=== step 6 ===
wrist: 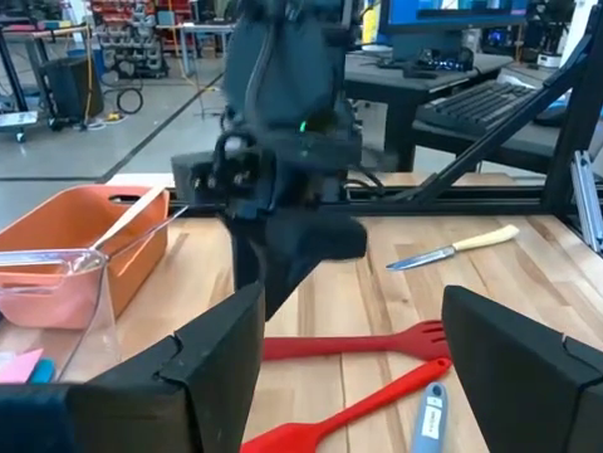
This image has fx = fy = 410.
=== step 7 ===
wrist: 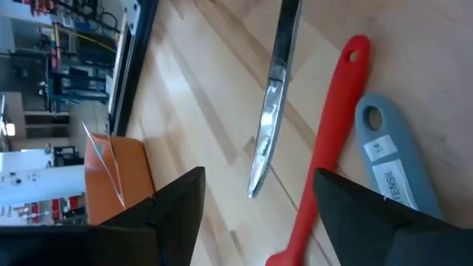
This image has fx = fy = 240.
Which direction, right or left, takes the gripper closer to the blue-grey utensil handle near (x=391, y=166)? right
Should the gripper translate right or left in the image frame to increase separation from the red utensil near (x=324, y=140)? left
